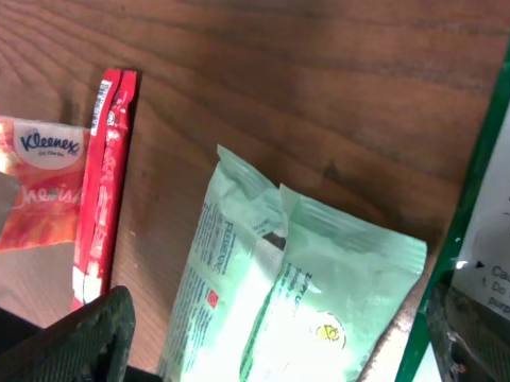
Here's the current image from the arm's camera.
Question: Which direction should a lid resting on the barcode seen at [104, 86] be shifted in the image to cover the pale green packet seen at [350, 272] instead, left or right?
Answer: right

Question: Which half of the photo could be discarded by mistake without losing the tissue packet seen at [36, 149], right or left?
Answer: right

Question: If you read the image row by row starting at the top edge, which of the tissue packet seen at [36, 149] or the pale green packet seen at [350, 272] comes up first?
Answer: the tissue packet

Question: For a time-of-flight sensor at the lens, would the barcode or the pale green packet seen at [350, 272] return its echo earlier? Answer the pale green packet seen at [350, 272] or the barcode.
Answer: the pale green packet

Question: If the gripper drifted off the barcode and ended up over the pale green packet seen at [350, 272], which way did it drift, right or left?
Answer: right

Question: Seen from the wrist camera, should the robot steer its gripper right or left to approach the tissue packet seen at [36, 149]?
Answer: left

